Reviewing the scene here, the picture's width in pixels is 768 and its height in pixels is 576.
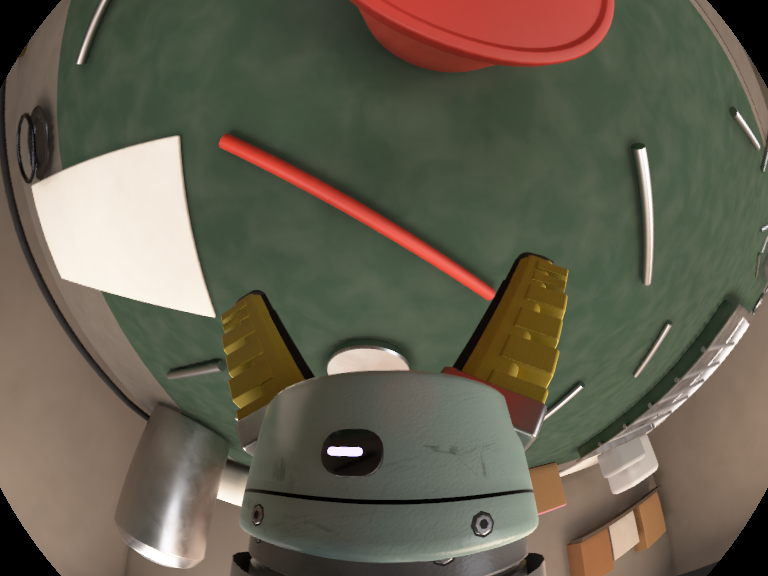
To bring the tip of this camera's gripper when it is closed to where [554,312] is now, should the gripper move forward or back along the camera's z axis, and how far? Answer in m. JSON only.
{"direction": "back", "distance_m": 0.047}

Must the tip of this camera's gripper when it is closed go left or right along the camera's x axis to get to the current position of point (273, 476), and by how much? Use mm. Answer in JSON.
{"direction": "left", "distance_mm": 21}

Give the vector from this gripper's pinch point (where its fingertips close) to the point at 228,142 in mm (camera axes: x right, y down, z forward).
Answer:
(-114, -109, 25)

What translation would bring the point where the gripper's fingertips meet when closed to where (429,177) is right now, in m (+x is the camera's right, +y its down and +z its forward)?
(0.030, -0.084, 0.055)

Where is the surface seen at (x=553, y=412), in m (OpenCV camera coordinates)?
(0.325, 0.238, 0.386)

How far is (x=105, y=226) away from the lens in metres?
0.177

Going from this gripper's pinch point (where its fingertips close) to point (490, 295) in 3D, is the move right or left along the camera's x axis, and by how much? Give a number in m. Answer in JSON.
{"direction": "right", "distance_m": 0.094}

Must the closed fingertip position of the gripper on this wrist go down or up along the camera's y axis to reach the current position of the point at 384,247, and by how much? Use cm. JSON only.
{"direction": "up", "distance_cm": 3.7}

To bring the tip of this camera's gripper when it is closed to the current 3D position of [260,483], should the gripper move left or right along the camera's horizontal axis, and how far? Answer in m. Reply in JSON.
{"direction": "left", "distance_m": 0.024}

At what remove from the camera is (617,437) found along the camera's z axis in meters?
0.575

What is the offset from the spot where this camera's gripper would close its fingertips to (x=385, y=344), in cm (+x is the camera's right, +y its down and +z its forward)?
(-0.1, 5.5, 15.1)

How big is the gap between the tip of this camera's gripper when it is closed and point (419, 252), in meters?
0.089

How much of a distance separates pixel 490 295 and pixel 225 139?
252mm

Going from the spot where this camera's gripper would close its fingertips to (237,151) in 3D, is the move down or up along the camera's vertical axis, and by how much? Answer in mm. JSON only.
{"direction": "up", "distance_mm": 102}

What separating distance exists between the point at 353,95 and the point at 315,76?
0.030 meters

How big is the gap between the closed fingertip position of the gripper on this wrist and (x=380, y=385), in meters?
0.077

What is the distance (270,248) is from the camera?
209mm

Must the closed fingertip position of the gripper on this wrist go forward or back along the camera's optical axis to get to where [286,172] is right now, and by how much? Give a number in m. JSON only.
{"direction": "forward", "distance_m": 0.042}

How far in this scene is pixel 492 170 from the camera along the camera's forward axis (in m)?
0.167
